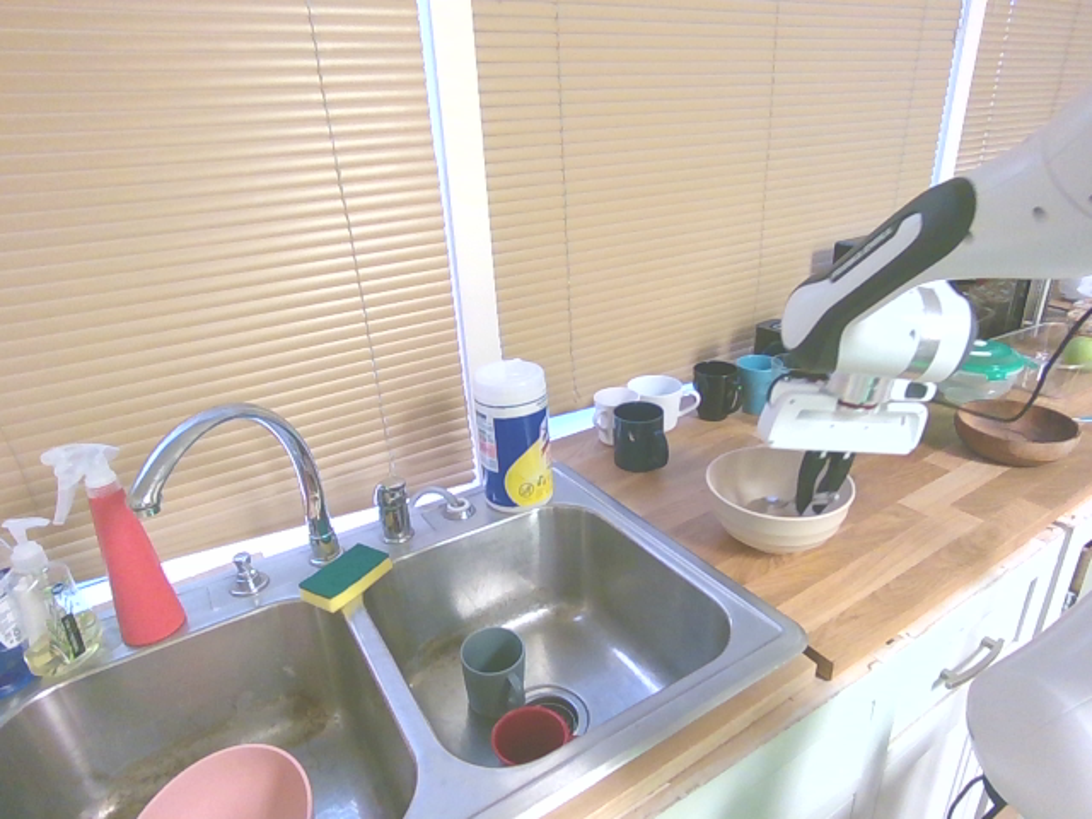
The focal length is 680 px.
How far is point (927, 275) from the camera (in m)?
0.531
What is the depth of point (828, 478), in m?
0.851
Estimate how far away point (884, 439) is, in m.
0.818
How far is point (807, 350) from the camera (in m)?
0.657
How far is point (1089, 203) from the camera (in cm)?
42.5
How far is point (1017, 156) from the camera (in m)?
0.469
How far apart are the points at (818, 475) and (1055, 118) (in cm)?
47.7
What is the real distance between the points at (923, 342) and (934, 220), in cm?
16.9
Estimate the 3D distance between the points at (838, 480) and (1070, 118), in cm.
50.1
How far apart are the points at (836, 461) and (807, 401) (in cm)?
10.3
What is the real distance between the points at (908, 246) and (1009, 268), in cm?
6.9
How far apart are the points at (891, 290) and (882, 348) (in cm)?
9.9
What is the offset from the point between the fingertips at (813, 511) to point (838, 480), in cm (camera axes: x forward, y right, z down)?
-3.1, 2.0, -4.3
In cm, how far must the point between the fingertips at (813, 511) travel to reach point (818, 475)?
6.3
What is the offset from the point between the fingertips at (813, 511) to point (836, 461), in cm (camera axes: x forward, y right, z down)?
-4.2, 1.3, -6.8
